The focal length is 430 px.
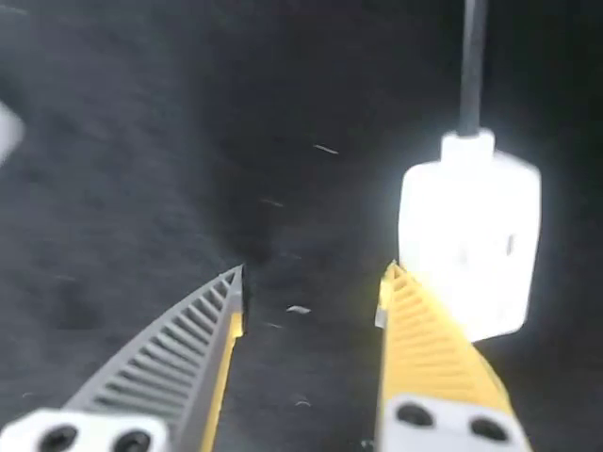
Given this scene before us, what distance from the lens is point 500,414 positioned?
0.07m

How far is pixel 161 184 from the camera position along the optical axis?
0.390 ft

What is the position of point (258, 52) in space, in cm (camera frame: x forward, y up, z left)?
(10.5, 4.1, 0.8)

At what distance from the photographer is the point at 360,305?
0.14m

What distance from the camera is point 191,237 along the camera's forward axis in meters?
0.13

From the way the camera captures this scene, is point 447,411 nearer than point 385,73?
Yes

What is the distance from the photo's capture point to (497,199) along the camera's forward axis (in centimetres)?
11.2

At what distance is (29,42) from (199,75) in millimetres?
40

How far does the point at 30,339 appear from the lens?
14.2cm

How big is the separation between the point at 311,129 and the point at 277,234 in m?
0.03

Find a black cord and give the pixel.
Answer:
(471, 66)

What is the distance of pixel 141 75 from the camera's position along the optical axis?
4.18 inches

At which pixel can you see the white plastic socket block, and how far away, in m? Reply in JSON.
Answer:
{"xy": [468, 240], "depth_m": 0.115}

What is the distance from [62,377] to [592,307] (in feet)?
0.60

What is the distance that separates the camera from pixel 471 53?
4.17 inches

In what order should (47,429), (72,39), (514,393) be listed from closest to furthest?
(47,429), (72,39), (514,393)

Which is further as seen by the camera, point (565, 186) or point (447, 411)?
point (565, 186)

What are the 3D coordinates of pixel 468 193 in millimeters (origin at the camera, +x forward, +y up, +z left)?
(112, 7, -46)

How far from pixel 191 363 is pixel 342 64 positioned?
78 mm
